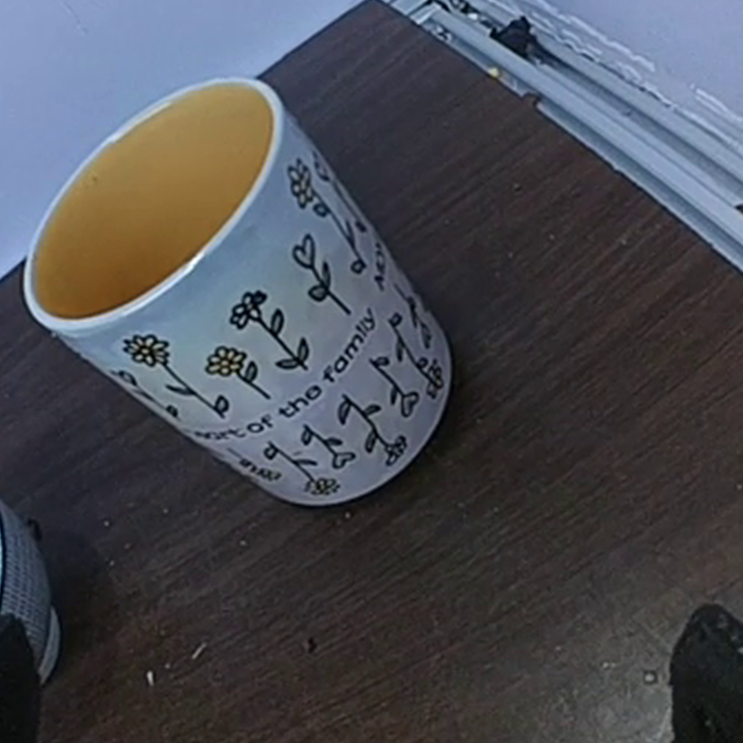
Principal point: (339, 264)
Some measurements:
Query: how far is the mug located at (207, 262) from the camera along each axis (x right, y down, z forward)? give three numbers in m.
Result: -0.030, 0.000, 0.166
